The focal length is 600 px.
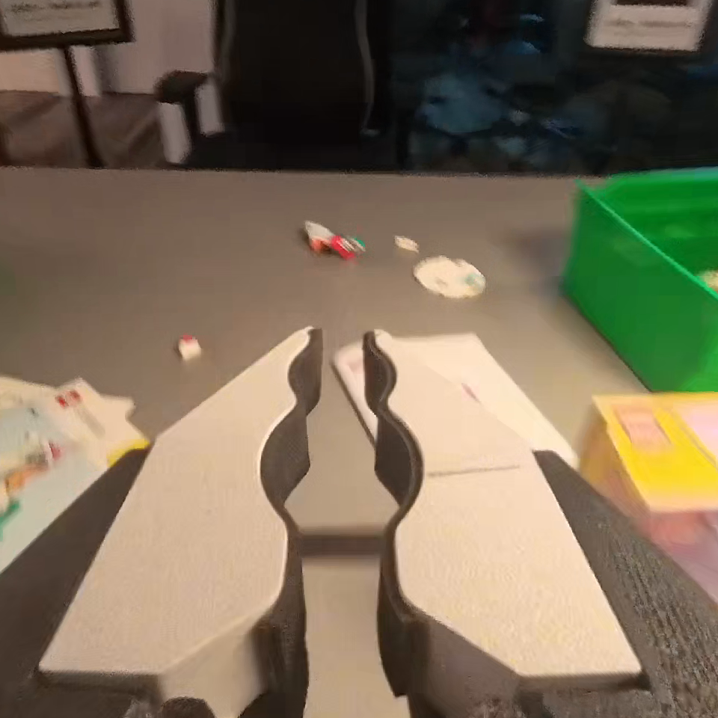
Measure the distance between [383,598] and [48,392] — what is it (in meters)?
0.29

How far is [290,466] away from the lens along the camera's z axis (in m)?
0.10

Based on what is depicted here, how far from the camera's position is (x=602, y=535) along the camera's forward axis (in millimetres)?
80

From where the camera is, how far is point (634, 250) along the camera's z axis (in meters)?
0.46

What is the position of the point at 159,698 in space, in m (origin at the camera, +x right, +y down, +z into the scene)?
(-0.021, 0.036, 0.060)

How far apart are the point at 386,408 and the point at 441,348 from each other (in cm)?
39.1

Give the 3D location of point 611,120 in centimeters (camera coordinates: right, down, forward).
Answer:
(127.1, -119.5, 316.7)

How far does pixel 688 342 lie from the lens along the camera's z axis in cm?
41.3

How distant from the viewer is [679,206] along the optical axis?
1.834 feet

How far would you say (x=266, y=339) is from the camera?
501mm

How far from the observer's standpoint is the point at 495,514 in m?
0.08

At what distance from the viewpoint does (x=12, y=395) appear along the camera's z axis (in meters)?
0.43

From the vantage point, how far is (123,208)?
696 mm

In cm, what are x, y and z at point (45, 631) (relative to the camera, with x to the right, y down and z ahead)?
(-3.6, 3.1, 6.6)
